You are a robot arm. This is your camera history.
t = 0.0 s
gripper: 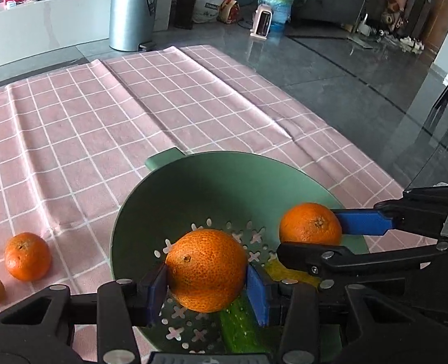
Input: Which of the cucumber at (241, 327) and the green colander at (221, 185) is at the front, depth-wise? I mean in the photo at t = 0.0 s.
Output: The cucumber is the nearer one.
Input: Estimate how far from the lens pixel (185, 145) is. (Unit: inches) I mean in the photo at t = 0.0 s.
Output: Around 15.2in.
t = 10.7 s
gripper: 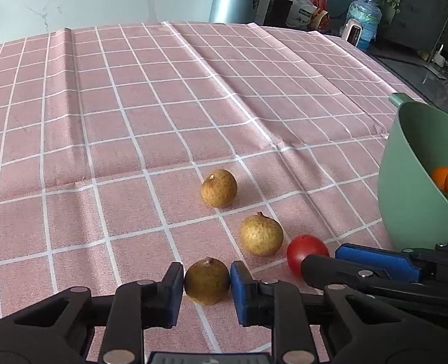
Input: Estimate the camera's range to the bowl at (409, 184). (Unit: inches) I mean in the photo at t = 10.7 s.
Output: I'd say 7.0in.
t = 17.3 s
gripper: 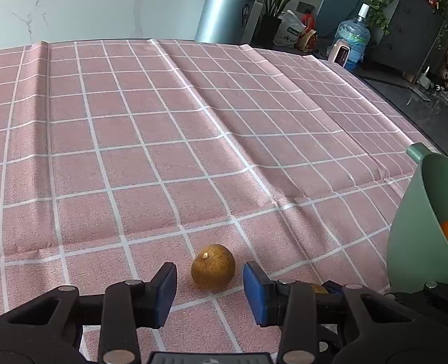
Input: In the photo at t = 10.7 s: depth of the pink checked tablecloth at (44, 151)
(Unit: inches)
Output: The depth is 8.5in.
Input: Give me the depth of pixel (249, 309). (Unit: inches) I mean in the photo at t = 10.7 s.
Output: Estimated at 3.8in.
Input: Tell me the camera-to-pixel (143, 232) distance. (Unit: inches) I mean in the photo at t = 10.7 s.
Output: Roughly 7.4in from the viewpoint.
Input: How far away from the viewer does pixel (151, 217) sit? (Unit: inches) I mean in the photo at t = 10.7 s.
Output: 7.8in.
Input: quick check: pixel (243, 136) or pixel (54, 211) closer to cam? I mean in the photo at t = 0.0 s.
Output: Pixel (54, 211), by the look of it.
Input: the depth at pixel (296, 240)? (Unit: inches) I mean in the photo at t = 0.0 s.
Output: The depth is 7.4in.
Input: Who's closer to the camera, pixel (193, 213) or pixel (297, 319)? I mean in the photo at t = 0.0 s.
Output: Should be pixel (297, 319).
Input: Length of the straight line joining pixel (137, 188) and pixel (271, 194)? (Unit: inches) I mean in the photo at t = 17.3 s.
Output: Somewhere around 4.0in.
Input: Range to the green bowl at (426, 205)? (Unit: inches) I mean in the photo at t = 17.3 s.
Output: 6.3in, roughly.
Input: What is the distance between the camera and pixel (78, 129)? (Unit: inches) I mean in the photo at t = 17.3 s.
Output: It's roughly 9.4in from the lens.
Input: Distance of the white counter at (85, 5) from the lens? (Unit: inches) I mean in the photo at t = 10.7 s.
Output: Its depth is about 48.5in.
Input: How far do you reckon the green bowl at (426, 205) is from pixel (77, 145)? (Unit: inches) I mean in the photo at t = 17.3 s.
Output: Around 10.0in, point to point.
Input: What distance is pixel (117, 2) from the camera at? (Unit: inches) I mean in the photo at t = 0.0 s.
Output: Close to 50.5in.
